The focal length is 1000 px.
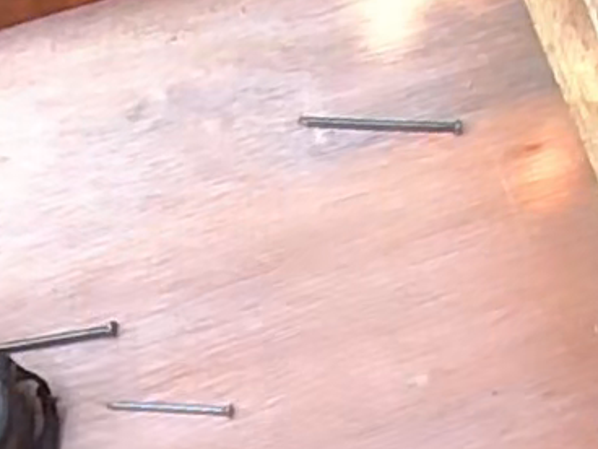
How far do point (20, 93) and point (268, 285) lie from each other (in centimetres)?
14.9

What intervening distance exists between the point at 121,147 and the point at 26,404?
0.403 feet

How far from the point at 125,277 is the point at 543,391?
0.612ft

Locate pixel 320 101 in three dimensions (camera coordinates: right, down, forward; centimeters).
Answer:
(1.0, -5.7, 46.1)

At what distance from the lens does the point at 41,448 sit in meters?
0.411

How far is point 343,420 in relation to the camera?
1.369ft

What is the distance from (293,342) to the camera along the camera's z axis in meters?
0.428

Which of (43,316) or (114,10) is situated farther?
(114,10)

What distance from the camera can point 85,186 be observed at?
455 mm

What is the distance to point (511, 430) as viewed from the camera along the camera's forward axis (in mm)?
416

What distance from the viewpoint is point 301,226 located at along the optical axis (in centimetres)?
44.3

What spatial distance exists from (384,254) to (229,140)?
3.47 inches

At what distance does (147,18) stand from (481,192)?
0.585ft

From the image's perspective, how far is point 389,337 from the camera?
428 mm

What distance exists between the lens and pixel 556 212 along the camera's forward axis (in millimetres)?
439

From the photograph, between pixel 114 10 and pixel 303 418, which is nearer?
pixel 303 418

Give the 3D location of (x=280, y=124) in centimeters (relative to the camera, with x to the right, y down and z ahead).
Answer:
(-0.8, -4.6, 45.9)

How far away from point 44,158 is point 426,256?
17.8 cm

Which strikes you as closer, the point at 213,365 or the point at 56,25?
the point at 213,365

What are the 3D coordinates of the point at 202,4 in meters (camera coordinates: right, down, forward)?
(-0.046, -0.105, 0.481)

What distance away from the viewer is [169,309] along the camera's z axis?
1.427 feet
